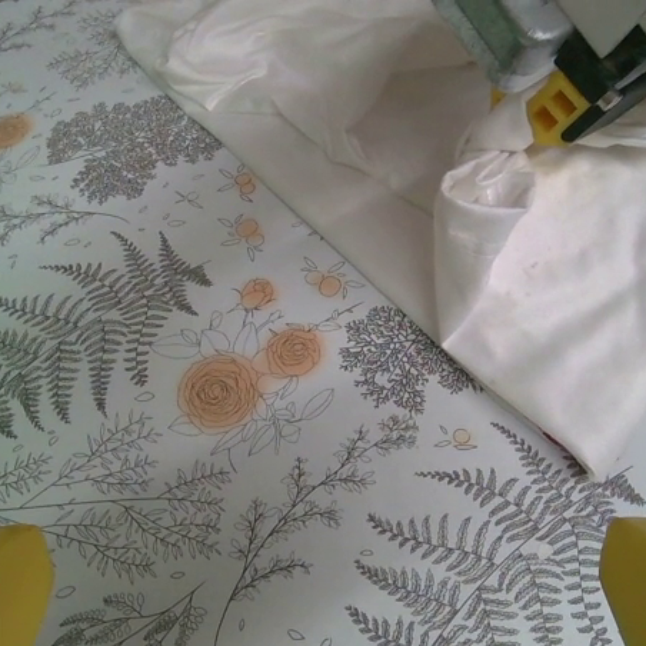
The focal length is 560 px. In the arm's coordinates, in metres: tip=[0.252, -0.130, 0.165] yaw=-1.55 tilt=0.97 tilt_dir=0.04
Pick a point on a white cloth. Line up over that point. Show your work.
White cloth: pixel (569, 272)
Where the gripper would land: (337, 612)
Error right in the image ≈ 0.112 m
Error up in the image ≈ 0.139 m
Image right, in the arm's axes = (cos(yaw), sin(yaw)) = (cos(-1.55), sin(-1.55)) = (0.021, -1.000)
Image up, in the arm's axes = (-sin(yaw), cos(yaw)) = (1.000, 0.021)
Move = error right · image right + error up · image up = 0.112 · (0.021, -1.000) + 0.139 · (1.000, 0.021) = (0.141, -0.109) m
Goal = tip + move = (0.252, -0.130) + (0.141, -0.109) = (0.393, -0.239) m
Distance to move = √(0.141² + (-0.109)²) = 0.178 m
Lined up before the move (within 0.02 m)? 0.178 ≥ 0.02, so no
